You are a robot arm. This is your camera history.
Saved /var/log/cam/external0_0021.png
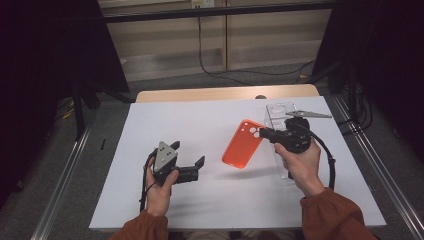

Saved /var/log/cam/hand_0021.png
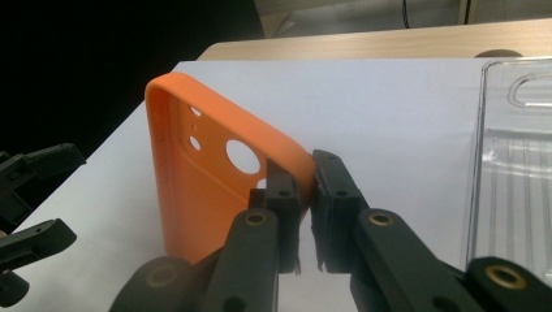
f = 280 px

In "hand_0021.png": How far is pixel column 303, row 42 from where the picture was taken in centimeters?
51.5

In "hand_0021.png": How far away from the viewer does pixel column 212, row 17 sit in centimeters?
133.0

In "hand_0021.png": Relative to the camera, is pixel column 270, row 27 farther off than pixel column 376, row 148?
Yes

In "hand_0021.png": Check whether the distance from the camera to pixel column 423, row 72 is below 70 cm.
Yes

